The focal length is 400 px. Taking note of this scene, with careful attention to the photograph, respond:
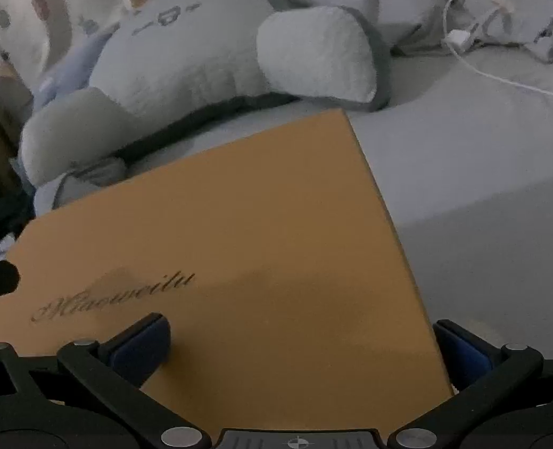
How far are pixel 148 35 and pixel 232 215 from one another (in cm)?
71.4

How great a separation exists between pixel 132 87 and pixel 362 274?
28.76 inches

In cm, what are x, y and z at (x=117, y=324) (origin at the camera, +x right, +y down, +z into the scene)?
(-6.7, 4.1, 15.5)

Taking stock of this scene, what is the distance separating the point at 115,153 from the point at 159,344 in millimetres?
759

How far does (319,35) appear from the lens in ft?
1.987

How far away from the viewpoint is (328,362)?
4.49 inches

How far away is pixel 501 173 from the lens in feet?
1.431

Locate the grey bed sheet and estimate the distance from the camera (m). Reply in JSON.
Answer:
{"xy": [516, 198], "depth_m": 0.400}

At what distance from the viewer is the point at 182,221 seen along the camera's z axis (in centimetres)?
19.1

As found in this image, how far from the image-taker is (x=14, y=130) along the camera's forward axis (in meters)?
1.445

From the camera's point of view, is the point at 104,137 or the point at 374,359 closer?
the point at 374,359

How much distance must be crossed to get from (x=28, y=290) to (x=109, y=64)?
0.692 m

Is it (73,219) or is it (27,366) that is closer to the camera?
(27,366)

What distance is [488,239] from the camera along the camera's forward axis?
14.93 inches

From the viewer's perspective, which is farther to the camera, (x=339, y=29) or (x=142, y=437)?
(x=339, y=29)

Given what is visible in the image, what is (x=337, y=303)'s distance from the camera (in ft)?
0.421

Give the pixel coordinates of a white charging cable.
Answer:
(504, 81)

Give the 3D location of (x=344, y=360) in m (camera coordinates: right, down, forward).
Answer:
(0.020, 0.040, 0.112)

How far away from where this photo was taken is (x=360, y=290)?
129mm
